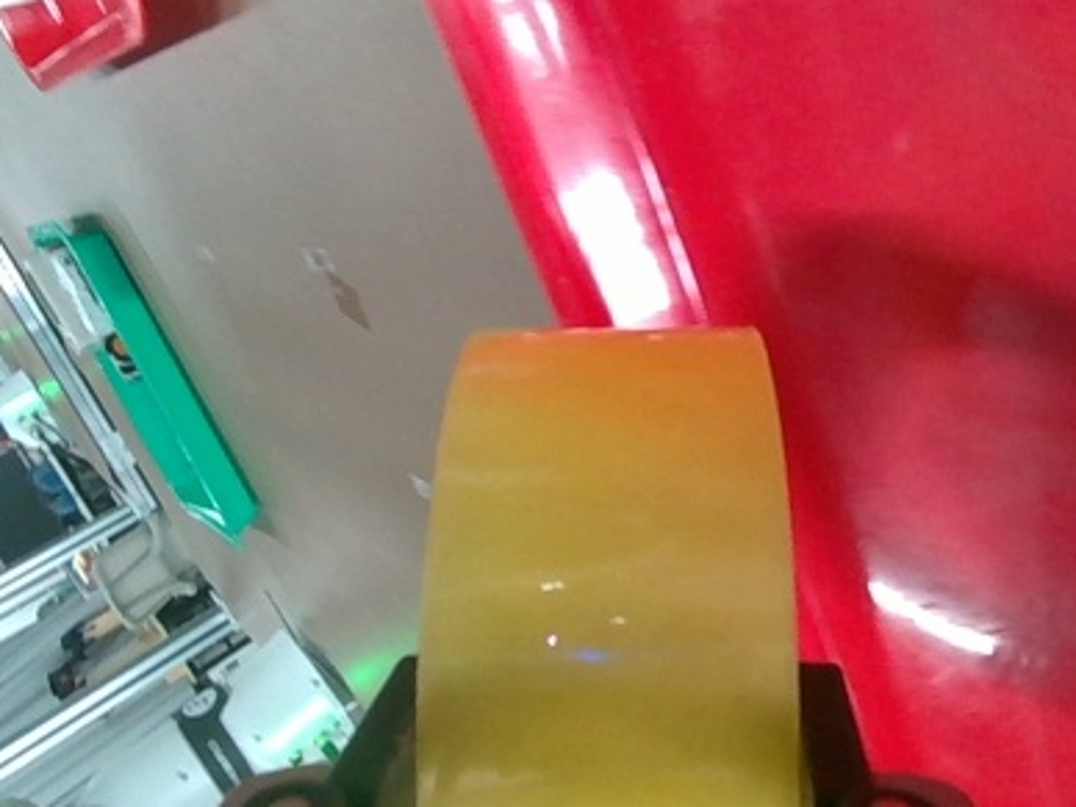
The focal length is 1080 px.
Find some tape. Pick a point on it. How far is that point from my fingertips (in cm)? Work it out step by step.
Where the fingertips would meet: pixel (626, 719), depth ≈ 16.4 cm
Tape: pixel (608, 600), depth ≈ 13.1 cm
Ahead = object depth − fingertip depth = 13.1 − 16.4 = -3.3 cm
Right of the fingertips ≈ 0.0 cm
Down from the fingertips ≈ -2.7 cm
Total distance = √(ahead² + right² + down²) = √((-3.3)² + 0.0² + (-2.7)²) = 4.3 cm
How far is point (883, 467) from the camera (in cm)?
25.2
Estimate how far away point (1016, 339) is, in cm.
20.2
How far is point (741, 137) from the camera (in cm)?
23.2
